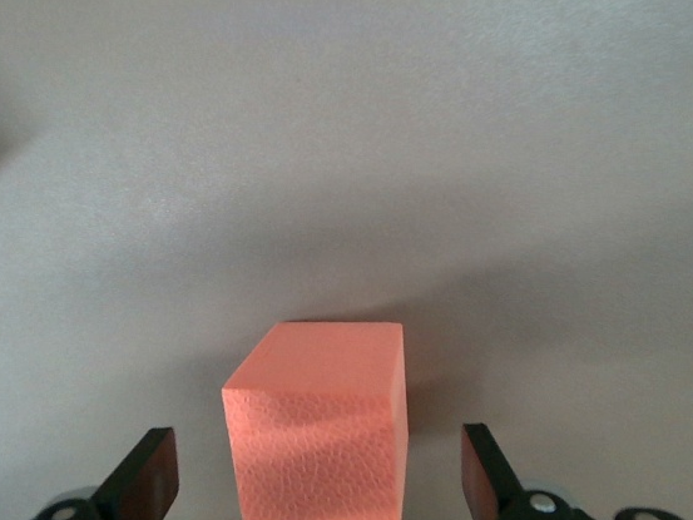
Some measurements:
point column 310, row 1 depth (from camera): 188 millimeters.
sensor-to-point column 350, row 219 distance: 209 millimeters.
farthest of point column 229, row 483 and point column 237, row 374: Point column 229, row 483.
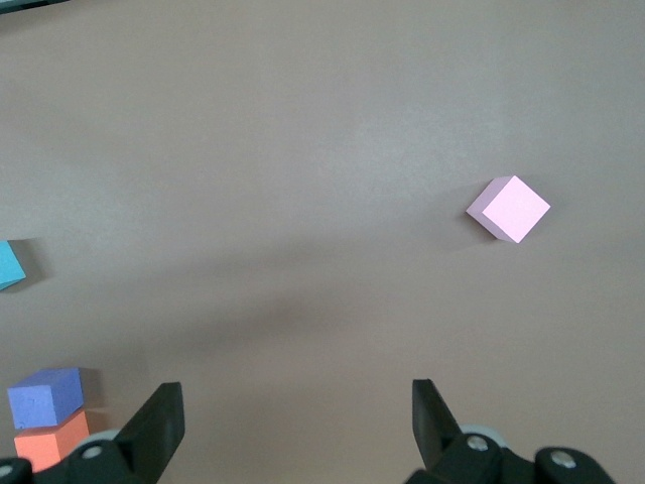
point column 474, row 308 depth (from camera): 554 millimeters.
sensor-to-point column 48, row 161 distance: 562 millimeters.
